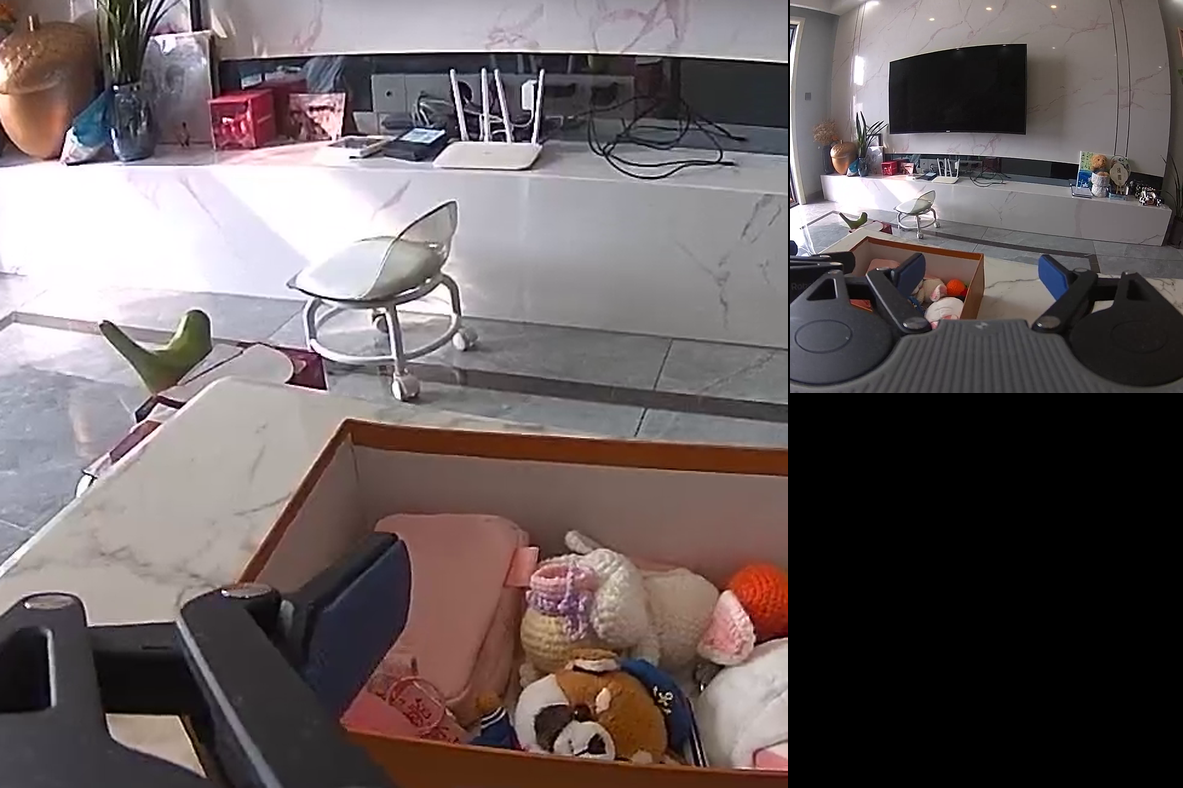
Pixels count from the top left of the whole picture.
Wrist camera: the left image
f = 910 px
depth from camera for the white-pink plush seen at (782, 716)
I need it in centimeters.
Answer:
roughly 34 cm
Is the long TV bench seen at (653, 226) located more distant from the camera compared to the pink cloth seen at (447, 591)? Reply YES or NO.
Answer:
YES
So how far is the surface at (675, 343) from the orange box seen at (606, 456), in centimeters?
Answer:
roughly 123 cm
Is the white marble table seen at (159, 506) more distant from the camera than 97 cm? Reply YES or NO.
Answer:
NO
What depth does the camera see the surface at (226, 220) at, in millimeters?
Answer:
roughly 1958 mm
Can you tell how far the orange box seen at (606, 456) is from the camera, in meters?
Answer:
roughly 0.46 m
